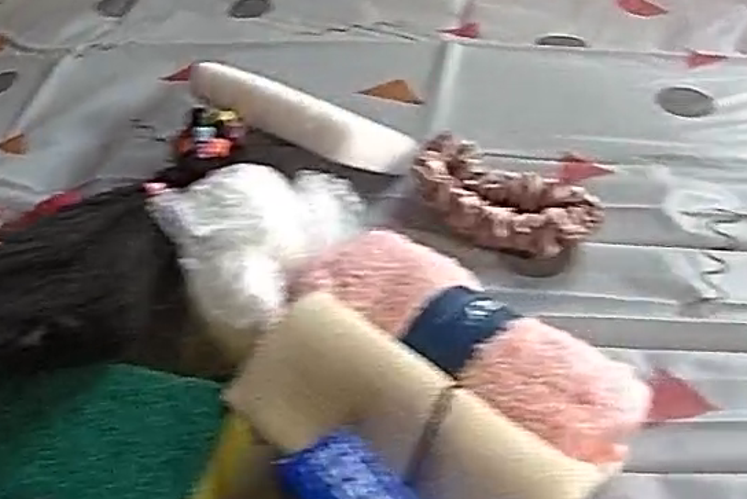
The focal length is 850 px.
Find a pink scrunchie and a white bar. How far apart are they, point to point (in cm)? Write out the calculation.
Pink scrunchie: at (501, 190), depth ≈ 35.1 cm
White bar: at (302, 121), depth ≈ 34.3 cm
Difference across the image ≈ 8.7 cm
Depth difference = 35.1 − 34.3 = 0.8 cm
Straight-line distance = √(difference across the image² + depth difference²) = √(8.7² + 0.8²) = 8.7 cm
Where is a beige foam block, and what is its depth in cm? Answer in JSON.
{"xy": [398, 403], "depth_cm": 23.3}
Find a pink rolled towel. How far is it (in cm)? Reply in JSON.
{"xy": [495, 334], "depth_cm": 26.1}
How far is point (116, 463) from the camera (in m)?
0.231
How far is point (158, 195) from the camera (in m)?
0.288
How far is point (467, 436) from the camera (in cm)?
22.5
